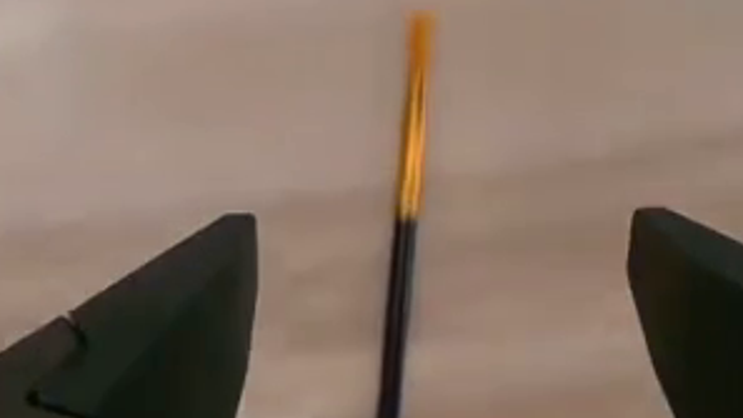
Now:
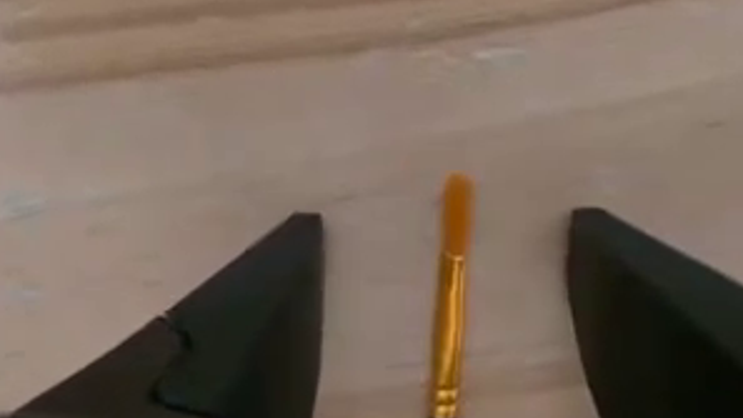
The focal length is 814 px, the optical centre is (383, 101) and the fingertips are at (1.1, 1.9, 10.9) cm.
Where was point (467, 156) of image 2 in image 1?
out of view
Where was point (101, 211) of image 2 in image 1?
[144, 34]
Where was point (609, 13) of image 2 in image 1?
out of view
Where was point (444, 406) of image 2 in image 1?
[407, 207]
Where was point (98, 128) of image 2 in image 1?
out of view
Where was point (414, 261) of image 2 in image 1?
[384, 84]
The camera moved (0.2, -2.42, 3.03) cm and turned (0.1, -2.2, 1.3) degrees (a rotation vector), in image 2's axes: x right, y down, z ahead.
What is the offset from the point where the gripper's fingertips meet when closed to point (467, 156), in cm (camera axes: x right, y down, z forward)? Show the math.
Match in image 1: out of view, so can't triangulate
Depth by eye: about 10.2 cm
Right of the camera = (x - centre x) * depth / focal length = (467 - 383) * 10.2 / 814 = 1.1 cm
Down from the camera = (y - centre y) * depth / focal length = (156 - 101) * 10.2 / 814 = 0.7 cm
From the fingertips = (right, down, depth) - fingertips = (1.1, 0.7, 10.2) - (1.1, 1.9, 10.9) = (0.0, -1.2, -0.7) cm
Is that point where the fingertips would close? maybe
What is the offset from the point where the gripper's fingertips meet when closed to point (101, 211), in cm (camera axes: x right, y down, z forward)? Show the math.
Match in image 1: (144, 34)
Lens distortion: small
With the camera's turn undone = (144, 34) rotated by (-0.1, 2.2, -1.3) degrees = (176, 41)
Disparity in y = 41 - 211 = -170 px
Pixels from centre = 41 - 101 = -60 px
Depth = (focal length * move down - pixels from centre * move ahead) / disparity = (814 * (-2.42) - (-60) * 3.03) / (-170) = (-1969.88 - (-181.8)) / (-170) = -1788.08 / (-170) = 10.5 cm
Right of the camera = (x - centre x) * depth / focal length = (101 - 383) * 10.5 / 814 = -3.6 cm
Down from the camera = (y - centre y) * depth / focal length = (211 - 101) * 10.5 / 814 = 1.4 cm
From the fingertips = (right, down, depth) - fingertips = (-3.6, 1.4, 10.5) - (1.1, 1.9, 10.9) = (-4.7, -0.5, -0.4) cm
Is that point where the fingertips would close? maybe
